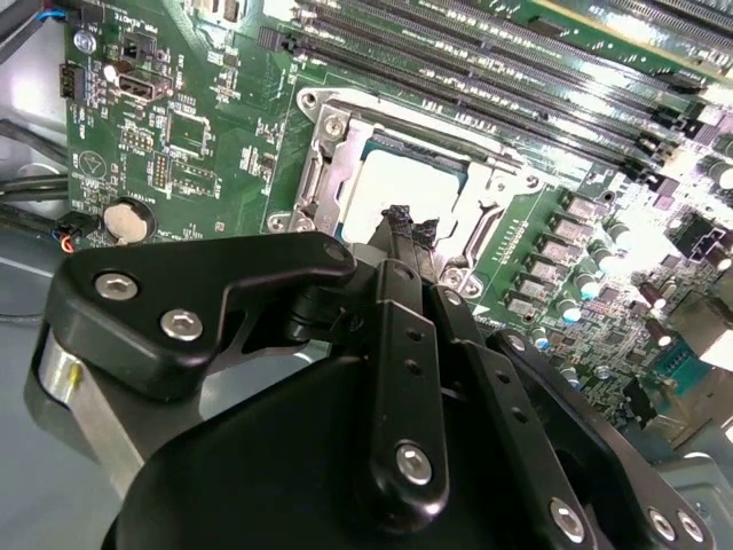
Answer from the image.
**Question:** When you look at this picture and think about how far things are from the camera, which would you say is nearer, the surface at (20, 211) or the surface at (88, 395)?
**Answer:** the surface at (88, 395)

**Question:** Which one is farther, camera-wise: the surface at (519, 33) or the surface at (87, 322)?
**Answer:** the surface at (519, 33)

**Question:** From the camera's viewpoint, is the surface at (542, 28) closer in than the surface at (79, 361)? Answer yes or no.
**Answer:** no

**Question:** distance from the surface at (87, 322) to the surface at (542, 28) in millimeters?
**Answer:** roughly 160 mm

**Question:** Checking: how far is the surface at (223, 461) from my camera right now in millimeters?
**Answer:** roughly 59 mm

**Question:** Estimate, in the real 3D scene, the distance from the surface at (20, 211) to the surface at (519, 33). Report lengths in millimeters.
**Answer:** roughly 249 mm

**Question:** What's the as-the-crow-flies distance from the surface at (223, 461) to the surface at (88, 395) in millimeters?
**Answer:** roughly 27 mm

